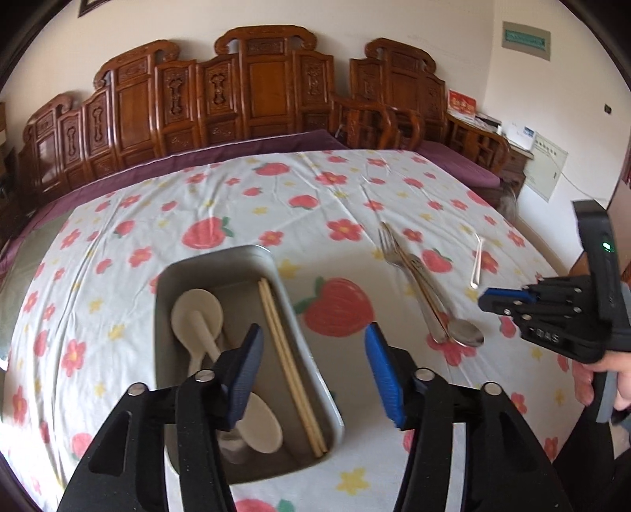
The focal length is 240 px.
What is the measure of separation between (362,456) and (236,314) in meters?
0.187

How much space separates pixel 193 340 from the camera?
206 millimetres

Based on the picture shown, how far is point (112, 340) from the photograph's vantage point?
20.3cm

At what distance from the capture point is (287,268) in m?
0.299

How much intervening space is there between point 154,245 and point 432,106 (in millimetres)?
1671

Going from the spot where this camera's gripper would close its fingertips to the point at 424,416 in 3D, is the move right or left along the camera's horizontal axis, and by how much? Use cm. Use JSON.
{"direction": "right", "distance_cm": 3.2}

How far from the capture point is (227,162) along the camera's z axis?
543 mm

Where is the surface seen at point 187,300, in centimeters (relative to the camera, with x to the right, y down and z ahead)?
(-13.1, 3.3, 22.4)

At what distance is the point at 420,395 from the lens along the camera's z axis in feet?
0.225

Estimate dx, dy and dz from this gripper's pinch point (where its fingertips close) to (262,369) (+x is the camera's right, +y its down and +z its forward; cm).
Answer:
(-4.8, 5.9, 7.6)

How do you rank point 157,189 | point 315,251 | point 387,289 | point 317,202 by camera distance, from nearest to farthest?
point 387,289 → point 315,251 → point 317,202 → point 157,189

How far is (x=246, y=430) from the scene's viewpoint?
0.153 metres

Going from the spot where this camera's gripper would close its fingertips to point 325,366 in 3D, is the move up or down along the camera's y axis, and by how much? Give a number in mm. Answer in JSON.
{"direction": "down", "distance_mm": 57}

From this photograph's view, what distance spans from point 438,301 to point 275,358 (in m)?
0.203

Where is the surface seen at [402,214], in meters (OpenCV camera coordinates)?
(0.154, -0.095, 0.404)

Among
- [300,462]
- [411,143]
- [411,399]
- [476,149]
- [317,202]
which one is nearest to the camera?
[411,399]

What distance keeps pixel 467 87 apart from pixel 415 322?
1959mm

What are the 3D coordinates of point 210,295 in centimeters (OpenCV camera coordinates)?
(-10.6, 2.8, 22.7)

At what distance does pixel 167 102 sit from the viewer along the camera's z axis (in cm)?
81.7

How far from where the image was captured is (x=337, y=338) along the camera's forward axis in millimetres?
236

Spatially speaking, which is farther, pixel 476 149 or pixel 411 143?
pixel 476 149

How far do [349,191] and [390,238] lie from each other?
5.91 inches

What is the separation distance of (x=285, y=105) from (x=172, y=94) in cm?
58.8

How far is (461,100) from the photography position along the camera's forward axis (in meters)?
1.167

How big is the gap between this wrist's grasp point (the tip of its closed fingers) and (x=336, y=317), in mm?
126

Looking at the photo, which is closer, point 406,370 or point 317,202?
point 406,370

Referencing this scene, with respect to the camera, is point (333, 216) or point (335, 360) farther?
point (333, 216)
